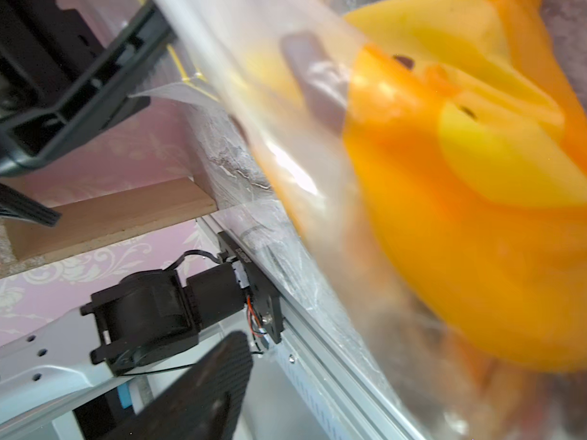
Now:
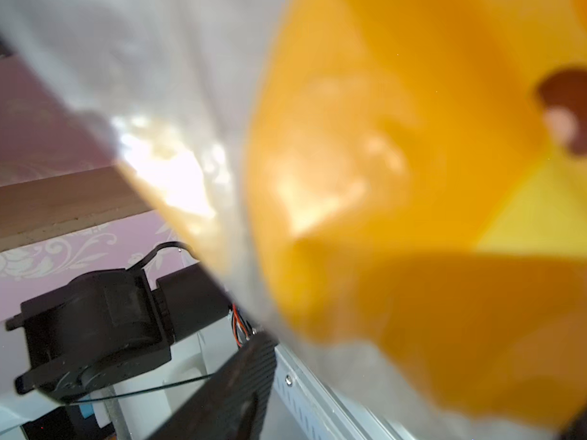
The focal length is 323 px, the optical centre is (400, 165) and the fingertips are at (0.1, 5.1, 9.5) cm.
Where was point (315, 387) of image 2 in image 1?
[311, 361]
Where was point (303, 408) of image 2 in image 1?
[303, 381]
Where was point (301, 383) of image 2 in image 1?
[300, 359]
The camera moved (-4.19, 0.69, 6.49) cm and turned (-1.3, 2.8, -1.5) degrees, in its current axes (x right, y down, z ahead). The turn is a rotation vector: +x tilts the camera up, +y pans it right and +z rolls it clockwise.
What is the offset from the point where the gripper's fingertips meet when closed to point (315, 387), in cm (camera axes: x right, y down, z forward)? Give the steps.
Match in image 1: (311, 361)
Lens distortion: small
Without the rotation = (311, 361) rotated by (1.3, -2.8, 1.5) degrees = (290, 351)
Parallax in y = 351 - 387 = -36 px
Pixels from centre = 351 - 165 = 186 px
Depth = (focal length * move down - pixels from centre * move ahead) / parallax = (323 * 0.69 - 186 * 6.49) / (-36) = (222.87 - 1207.14) / (-36) = -984.27 / (-36) = 27.3 cm
Right of the camera ~ -7.2 cm
Down from the camera ~ 17.5 cm
Offset = (right, down, depth) - fingertips = (-7.2, 17.5, 27.3) - (0.1, 5.1, 9.5) = (-7.3, 12.4, 17.8) cm
Is that point where the fingertips would close? no
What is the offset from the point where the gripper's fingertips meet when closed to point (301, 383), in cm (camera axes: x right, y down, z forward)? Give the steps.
Match in image 1: (300, 359)
Lens distortion: small
Without the rotation = (300, 359) rotated by (1.3, -2.8, 1.5) degrees = (279, 349)
Parallax in y = 349 - 383 = -34 px
Pixels from centre = 349 - 165 = 184 px
Depth = (focal length * move down - pixels from centre * move ahead) / parallax = (323 * 0.69 - 184 * 6.49) / (-34) = (222.87 - 1194.16) / (-34) = -971.29 / (-34) = 28.6 cm
Right of the camera ~ -8.8 cm
Down from the camera ~ 18.0 cm
Offset = (right, down, depth) - fingertips = (-8.8, 18.0, 28.6) - (0.1, 5.1, 9.5) = (-8.9, 12.9, 19.1) cm
Is that point where the fingertips would close? no
